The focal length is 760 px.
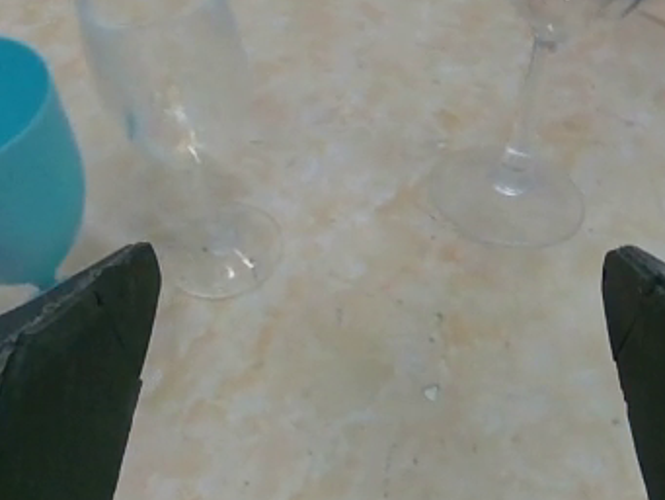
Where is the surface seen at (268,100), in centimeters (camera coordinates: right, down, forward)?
(-4.4, -10.3, 52.3)

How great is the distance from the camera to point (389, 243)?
0.441m

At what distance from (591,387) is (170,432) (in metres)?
0.207

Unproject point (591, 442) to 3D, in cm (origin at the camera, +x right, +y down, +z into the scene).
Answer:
(12.2, 9.0, 36.2)

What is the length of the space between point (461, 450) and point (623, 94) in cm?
27.7

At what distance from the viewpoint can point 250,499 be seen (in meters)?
0.360

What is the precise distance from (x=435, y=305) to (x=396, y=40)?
23.2 centimetres

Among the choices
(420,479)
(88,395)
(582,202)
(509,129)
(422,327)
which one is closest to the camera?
(88,395)

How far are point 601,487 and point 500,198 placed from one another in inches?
6.88

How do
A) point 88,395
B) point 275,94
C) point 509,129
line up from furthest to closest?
point 275,94 > point 509,129 > point 88,395

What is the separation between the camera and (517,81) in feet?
1.695

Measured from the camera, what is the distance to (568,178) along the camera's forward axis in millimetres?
461

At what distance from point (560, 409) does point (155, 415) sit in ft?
0.650

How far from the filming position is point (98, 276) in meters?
0.128

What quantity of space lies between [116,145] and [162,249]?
0.321 feet

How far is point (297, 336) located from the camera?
40.9 centimetres

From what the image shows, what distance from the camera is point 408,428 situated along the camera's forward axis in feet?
1.226

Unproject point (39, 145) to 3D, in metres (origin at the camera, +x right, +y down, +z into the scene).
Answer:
(-0.108, -0.039, 0.285)

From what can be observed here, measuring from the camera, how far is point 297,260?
1.439ft

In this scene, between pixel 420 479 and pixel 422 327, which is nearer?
pixel 420 479

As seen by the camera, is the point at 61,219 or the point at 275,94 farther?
the point at 275,94

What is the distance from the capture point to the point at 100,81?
1.053ft

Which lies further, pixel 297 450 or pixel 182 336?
pixel 182 336
